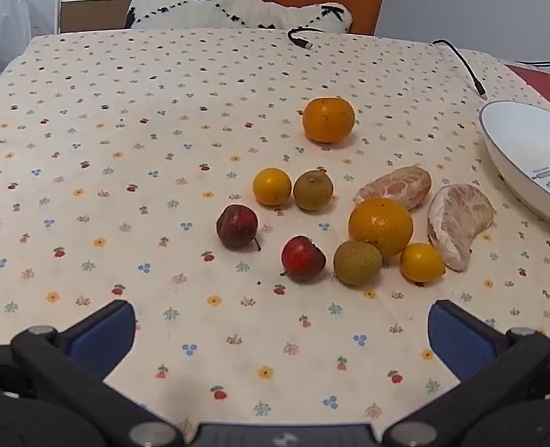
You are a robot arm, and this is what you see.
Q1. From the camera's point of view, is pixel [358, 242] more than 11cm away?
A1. Yep.

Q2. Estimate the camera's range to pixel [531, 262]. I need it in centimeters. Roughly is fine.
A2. Roughly 29cm from the viewpoint.

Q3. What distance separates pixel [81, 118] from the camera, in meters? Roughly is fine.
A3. Pixel [81, 118] sits about 0.35m away.

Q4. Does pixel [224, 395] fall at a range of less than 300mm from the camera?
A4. Yep.

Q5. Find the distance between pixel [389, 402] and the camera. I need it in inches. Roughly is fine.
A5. Approximately 8in.

